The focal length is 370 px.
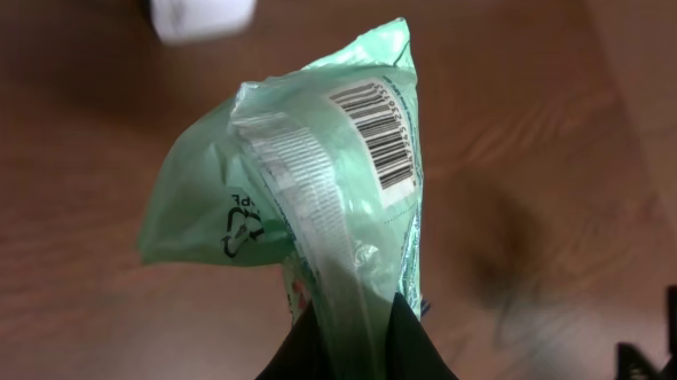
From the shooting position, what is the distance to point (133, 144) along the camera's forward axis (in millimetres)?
297

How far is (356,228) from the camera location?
82 millimetres

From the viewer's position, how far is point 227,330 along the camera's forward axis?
306mm

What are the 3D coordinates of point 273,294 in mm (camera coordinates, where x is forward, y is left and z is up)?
(330, 57, -92)

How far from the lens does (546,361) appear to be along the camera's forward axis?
48.5cm

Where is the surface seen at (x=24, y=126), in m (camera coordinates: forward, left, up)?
(0.266, 0.221, 0.045)

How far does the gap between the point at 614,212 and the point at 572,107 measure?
203 mm

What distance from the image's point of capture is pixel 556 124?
0.603 meters

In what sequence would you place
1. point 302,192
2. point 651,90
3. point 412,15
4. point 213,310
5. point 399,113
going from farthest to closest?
point 651,90 > point 412,15 > point 213,310 > point 399,113 > point 302,192

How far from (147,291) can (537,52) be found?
66.6 centimetres

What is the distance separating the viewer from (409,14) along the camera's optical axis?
47.9 centimetres

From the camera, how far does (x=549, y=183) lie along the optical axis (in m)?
0.560

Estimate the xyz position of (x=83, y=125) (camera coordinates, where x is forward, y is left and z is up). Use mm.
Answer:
(283, 192, 49)

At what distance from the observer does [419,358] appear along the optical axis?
64 mm

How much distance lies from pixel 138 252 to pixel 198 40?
191 mm

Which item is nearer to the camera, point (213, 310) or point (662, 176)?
point (213, 310)

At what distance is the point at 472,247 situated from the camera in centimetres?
45.5

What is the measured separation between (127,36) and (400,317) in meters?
0.336

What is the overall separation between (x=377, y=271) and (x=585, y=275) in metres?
0.622

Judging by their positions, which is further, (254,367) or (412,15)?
(412,15)

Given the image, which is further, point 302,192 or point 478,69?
point 478,69

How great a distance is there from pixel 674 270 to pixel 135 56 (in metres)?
0.973

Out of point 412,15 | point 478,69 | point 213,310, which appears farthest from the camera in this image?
point 478,69
